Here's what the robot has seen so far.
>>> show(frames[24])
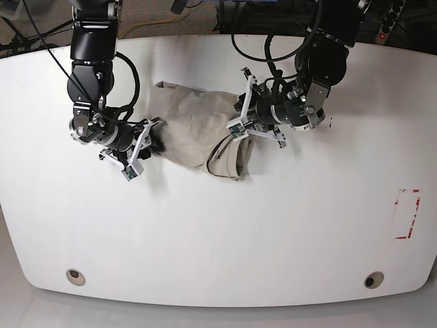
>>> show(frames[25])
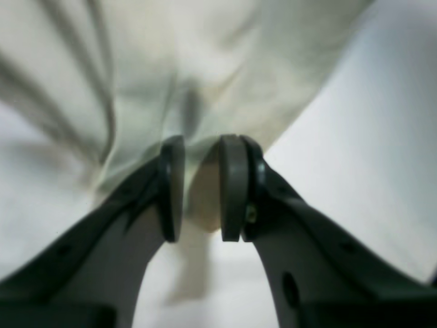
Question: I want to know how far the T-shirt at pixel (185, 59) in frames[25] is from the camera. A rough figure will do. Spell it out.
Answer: Five inches

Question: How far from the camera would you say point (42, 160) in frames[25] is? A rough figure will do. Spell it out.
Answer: Six inches

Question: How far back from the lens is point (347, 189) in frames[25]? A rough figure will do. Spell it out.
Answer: Six inches

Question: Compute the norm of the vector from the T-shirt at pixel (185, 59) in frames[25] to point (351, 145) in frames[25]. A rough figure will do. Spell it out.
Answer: Four inches

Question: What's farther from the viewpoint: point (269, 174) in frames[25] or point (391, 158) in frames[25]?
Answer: Point (391, 158) in frames[25]

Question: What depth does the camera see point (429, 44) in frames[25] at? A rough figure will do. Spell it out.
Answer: Six inches

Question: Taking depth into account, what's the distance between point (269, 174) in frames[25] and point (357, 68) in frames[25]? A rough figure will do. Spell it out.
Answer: Four inches

